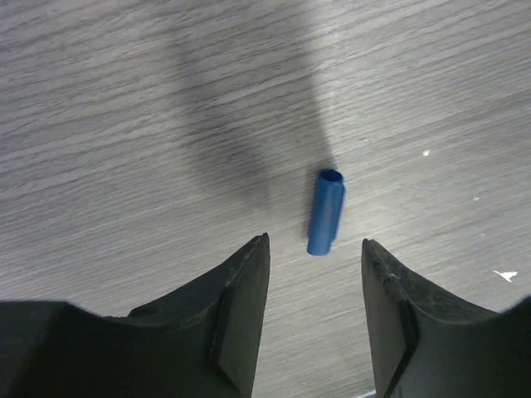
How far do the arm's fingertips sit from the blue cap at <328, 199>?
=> Approximately 2.1 centimeters.
